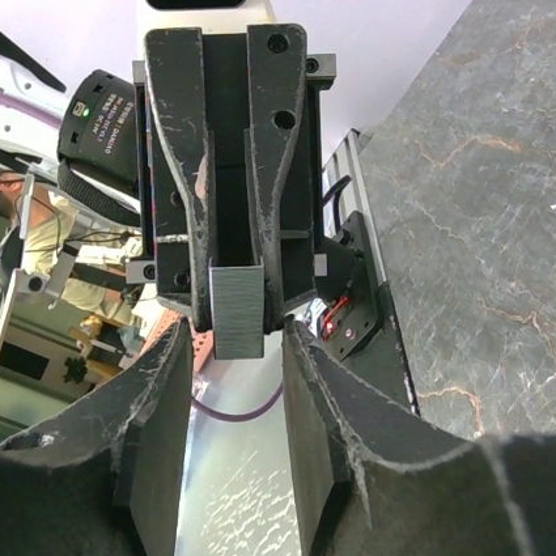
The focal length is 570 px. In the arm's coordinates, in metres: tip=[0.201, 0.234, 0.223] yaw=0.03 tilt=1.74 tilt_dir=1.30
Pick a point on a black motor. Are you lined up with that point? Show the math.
Black motor: at (102, 115)
Going straight down, the gripper lands at: (235, 330)
Error right in the image ≈ -0.026 m
Error up in the image ≈ 0.165 m
Image right, in the arm's axes = (cos(yaw), sin(yaw)) = (cos(0.03), sin(0.03)) = (1.000, 0.030)
Image up, in the arm's axes = (-sin(yaw), cos(yaw)) = (-0.030, 1.000)
Move = error right × image right + error up × image up = -0.026 × (1.000, 0.030) + 0.165 × (-0.030, 1.000) = (-0.031, 0.164) m
New position = tip + move = (0.201, 0.234) + (-0.031, 0.164) = (0.170, 0.398) m
Distance to move = √((-0.031)² + 0.164²) = 0.167 m
Lined up (within 0.02 m)? 0.167 ≥ 0.02, so no
